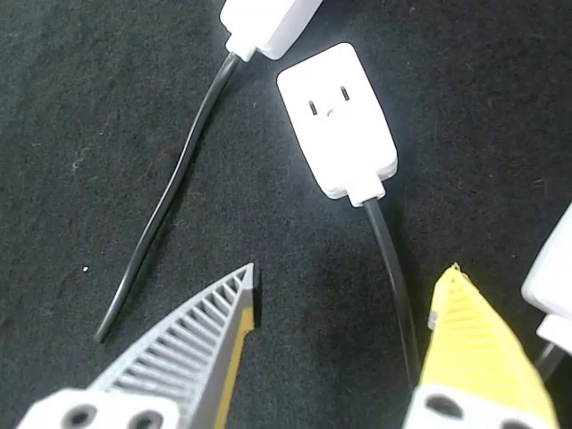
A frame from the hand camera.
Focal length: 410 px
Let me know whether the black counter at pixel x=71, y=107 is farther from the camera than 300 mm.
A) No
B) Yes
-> A
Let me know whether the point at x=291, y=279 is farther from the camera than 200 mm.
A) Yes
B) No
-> B
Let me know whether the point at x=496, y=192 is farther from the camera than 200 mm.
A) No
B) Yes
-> A
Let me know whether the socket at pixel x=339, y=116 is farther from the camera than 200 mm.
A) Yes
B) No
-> B
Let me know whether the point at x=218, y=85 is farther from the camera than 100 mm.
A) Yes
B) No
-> A
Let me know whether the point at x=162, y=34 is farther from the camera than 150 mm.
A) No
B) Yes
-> B
